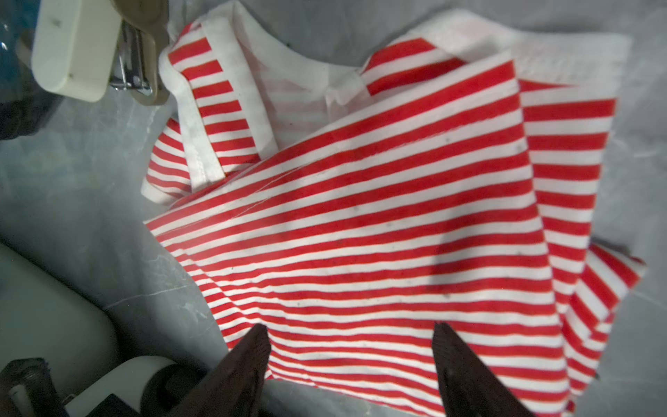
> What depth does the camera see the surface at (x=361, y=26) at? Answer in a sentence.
From the lens, the surface at (x=361, y=26) is about 9.6 cm away.
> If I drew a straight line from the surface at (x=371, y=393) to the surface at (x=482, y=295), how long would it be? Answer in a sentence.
The surface at (x=371, y=393) and the surface at (x=482, y=295) are 9.6 cm apart.
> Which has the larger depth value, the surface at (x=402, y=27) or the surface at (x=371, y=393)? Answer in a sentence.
Between the surface at (x=402, y=27) and the surface at (x=371, y=393), the more distant from the lens is the surface at (x=371, y=393).
